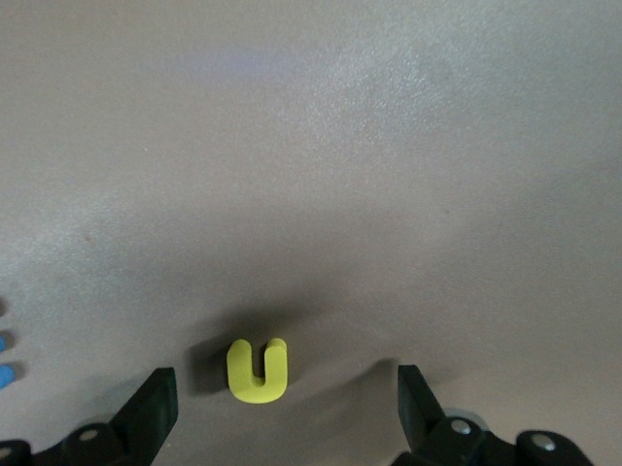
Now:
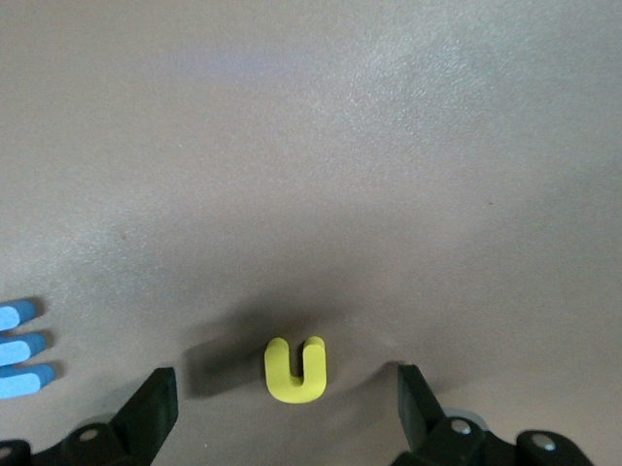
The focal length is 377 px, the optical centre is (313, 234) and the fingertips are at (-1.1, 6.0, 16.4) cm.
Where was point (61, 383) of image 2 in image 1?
[21, 385]
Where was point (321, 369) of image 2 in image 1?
[282, 370]
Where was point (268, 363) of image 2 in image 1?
[231, 364]
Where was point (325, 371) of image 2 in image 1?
[286, 372]
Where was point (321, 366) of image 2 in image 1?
[282, 367]
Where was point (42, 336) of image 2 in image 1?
[1, 337]
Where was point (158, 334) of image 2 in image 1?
[122, 335]
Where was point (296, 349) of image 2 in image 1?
[259, 350]
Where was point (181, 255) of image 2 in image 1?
[145, 257]
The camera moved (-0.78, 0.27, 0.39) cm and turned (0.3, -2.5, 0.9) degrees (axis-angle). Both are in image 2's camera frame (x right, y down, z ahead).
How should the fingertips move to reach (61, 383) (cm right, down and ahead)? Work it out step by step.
Same point in image 1: (21, 385)
Lens distortion: small
Corrected for the turn = (21, 385) rotated by (-0.3, 2.5, -0.9) degrees = (48, 387)
Parallax in x = 48 - 61 = -13 px
Pixels from centre = 48 - 313 = -265 px
Depth = (focal length * move right - pixels from centre * move ahead) / parallax = (377 * (-0.78) - (-265) * 0.39) / (-13) = (-294.06 - (-103.35)) / (-13) = -190.71 / (-13) = 14.7 cm
Right of the camera = (x - centre x) * depth / focal length = (61 - 313) * 14.7 / 377 = -9.8 cm
Down from the camera = (y - centre y) * depth / focal length = (383 - 234) * 14.7 / 377 = 5.8 cm
Offset = (right, down, depth) - fingertips = (-9.8, 5.8, 14.7) - (-1.1, 6.0, 16.4) = (-8.7, -0.2, -1.7) cm
Would closing now pinch that exact spot? no
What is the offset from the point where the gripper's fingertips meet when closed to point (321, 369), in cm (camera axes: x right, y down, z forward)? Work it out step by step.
Same point in image 1: (282, 370)
Lens distortion: small
Corrected for the turn = (282, 370) rotated by (-0.3, 2.5, -0.9) degrees = (301, 372)
Parallax in x = 301 - 321 = -20 px
Pixels from centre = 301 - 313 = -12 px
Depth = (focal length * move right - pixels from centre * move ahead) / parallax = (377 * (-0.78) - (-12) * 0.39) / (-20) = (-294.06 - (-4.68)) / (-20) = -289.38 / (-20) = 14.5 cm
Right of the camera = (x - centre x) * depth / focal length = (321 - 313) * 14.5 / 377 = 0.3 cm
Down from the camera = (y - centre y) * depth / focal length = (369 - 234) * 14.5 / 377 = 5.2 cm
Offset = (right, down, depth) - fingertips = (0.3, 5.2, 14.5) - (-1.1, 6.0, 16.4) = (1.4, -0.8, -1.9) cm
Would closing now pinch that exact spot? maybe
